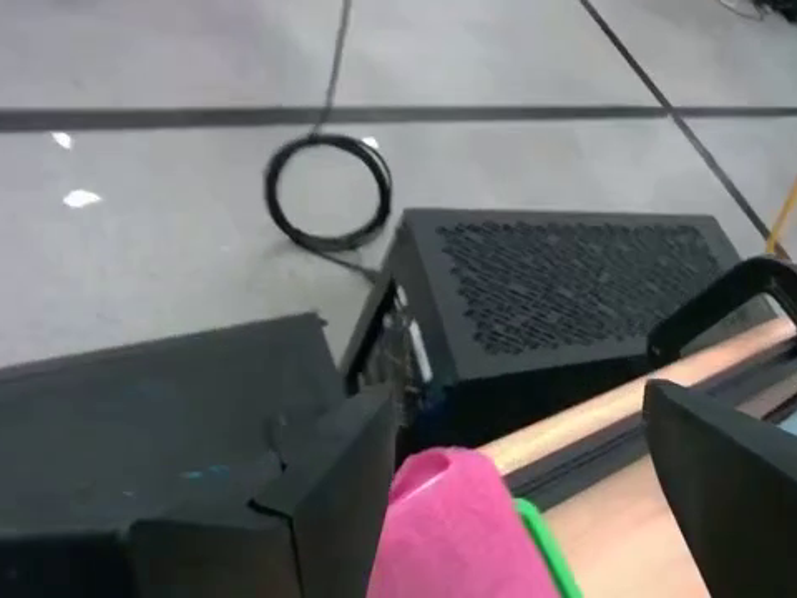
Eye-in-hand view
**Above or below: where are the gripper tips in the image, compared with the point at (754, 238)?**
Below.

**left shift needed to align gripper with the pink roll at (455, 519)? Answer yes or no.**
Yes.

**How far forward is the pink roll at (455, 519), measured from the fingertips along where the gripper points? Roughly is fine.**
0.04 m.

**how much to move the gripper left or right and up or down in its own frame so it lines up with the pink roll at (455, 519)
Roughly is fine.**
Left by 0.02 m; down by 0.06 m.

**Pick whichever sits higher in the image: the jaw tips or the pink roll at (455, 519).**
The jaw tips.

